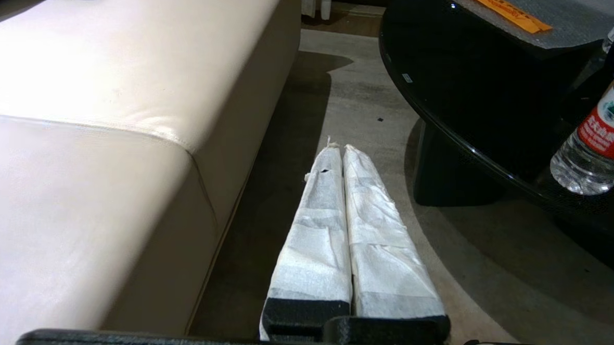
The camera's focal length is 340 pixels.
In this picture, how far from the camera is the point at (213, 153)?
20in
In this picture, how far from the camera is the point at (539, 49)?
24in
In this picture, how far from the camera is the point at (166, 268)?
17in
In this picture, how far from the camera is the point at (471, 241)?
33in
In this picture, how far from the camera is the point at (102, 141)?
17in
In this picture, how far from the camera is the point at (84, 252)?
13in
